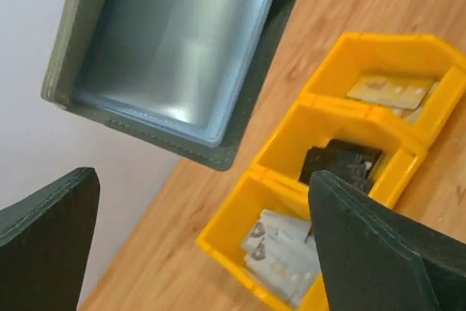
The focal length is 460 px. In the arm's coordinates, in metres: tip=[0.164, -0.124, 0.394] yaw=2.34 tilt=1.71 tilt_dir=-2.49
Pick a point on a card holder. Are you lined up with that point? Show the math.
Card holder: at (161, 58)
Spot straight below the gripper: below the image
Offset right in the image ~ -0.002 m
Offset up in the image ~ 0.048 m
Image right, in the arm's axes = (cos(yaw), sin(yaw)) = (cos(2.34), sin(2.34)) = (-0.696, 0.718)
Image up, in the arm's axes = (-sin(yaw), cos(yaw)) = (-0.718, -0.696)
Move = offset right * image right + offset up * image up = -0.002 * (-0.696, 0.718) + 0.048 * (-0.718, -0.696) = (-0.033, -0.035) m
Goal = tip + move = (0.164, -0.124) + (-0.033, -0.035) = (0.131, -0.159) m
Length of the move = sqrt((-0.033)**2 + (-0.035)**2) = 0.048 m
Lined up (within 0.02 m)? 0.048 >= 0.02, so no
